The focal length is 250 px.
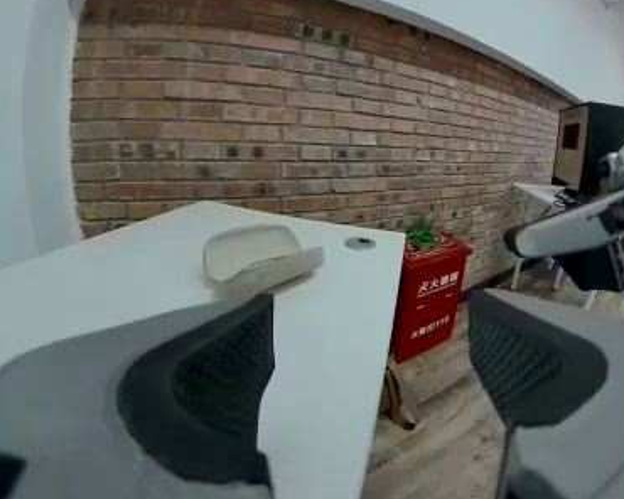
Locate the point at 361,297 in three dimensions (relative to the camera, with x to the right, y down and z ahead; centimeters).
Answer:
(7.0, 7.2, 37.7)

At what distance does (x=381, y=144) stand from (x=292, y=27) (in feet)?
1.726

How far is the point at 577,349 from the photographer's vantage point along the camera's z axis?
1.50 inches

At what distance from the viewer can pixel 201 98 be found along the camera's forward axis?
664 mm

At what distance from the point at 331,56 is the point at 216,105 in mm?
409

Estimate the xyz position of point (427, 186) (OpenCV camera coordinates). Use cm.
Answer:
(50.1, -26.3, 101.1)

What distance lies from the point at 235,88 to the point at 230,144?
17.1 cm

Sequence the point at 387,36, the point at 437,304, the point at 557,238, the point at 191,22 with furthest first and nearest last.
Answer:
the point at 437,304 → the point at 387,36 → the point at 191,22 → the point at 557,238

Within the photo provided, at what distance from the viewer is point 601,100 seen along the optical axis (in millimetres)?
1087

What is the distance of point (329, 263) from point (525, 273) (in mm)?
1880

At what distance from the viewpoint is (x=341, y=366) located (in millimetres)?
272

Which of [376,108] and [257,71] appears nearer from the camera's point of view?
[257,71]

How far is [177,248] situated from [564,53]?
2.188 metres

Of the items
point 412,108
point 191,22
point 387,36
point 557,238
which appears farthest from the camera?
point 412,108

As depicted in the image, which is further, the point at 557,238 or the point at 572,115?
the point at 572,115

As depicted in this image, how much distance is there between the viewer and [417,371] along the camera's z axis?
3.506 feet

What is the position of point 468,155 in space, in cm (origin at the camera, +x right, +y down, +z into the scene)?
(74.9, -42.8, 101.6)

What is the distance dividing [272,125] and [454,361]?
4.091 feet

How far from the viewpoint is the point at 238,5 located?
1.825 feet

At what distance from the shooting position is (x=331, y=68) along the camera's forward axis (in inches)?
27.89

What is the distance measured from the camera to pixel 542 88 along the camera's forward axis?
3.250ft

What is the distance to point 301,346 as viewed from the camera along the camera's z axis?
30.1 centimetres

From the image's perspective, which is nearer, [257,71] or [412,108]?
[257,71]
